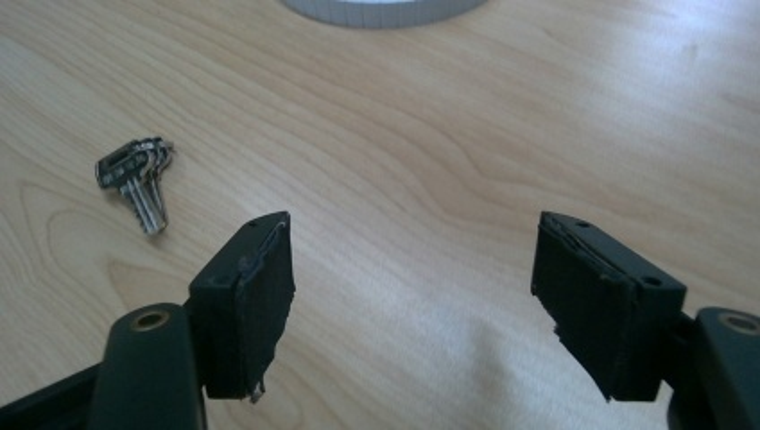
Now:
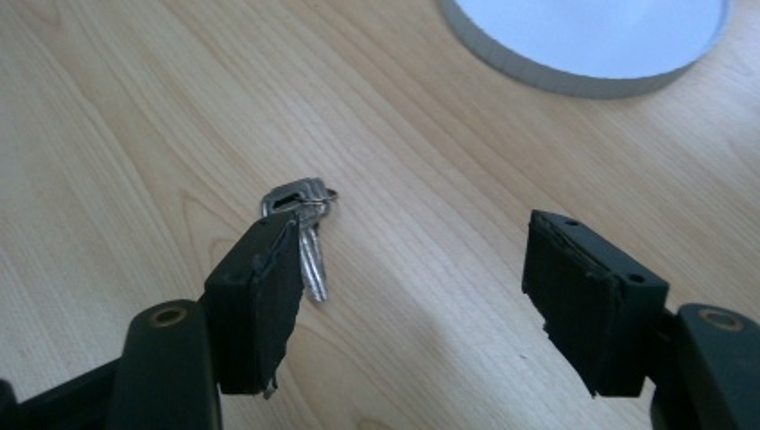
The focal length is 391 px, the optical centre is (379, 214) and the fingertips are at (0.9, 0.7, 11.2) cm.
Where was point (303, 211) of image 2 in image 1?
[136, 161]
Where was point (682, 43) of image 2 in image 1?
out of view
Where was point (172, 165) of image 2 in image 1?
[12, 161]
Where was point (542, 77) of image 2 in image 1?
[365, 16]
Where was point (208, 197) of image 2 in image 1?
[48, 180]
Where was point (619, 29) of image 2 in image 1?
out of view
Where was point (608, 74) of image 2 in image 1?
out of view
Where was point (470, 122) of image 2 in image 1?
[306, 66]
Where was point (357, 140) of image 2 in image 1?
[198, 102]
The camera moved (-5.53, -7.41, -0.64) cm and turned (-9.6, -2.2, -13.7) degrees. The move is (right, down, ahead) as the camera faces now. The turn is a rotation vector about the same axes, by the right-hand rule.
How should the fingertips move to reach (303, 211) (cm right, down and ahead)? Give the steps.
In image 1: (136, 161)
Lens distortion: small
With the camera's turn undone = (136, 161) rotated by (9.6, 2.2, 13.7) degrees = (172, 38)
Disparity in y = 38 - 211 = -173 px
Pixels from centre = 38 - 214 = -176 px
Depth = (focal length · move down - pixels from centre · move ahead) / disparity = (391 · (-7.41) - (-176) · (-0.64)) / (-173) = (-2897.31 - 112.64) / (-173) = -3009.95 / (-173) = 17.4 cm
Right of the camera = (x - centre x) · depth / focal length = (303 - 379) · 17.4 / 391 = -3.4 cm
Down from the camera = (y - centre y) · depth / focal length = (211 - 214) · 17.4 / 391 = -0.1 cm
Offset = (right, down, depth) - fingertips = (-3.4, -0.1, 17.4) - (0.9, 0.7, 11.2) = (-4.3, -0.8, 6.2) cm
Between the fingers? no
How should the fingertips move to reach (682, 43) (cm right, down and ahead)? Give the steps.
In image 1: out of view, so can't triangulate
Estimated depth ≈ 21.3 cm
Right of the camera ≈ 16.7 cm
Down from the camera ≈ -9.4 cm
Offset = (right, down, depth) - fingertips = (16.7, -9.4, 21.3) - (0.9, 0.7, 11.2) = (15.8, -10.1, 10.1) cm
Between the fingers? no
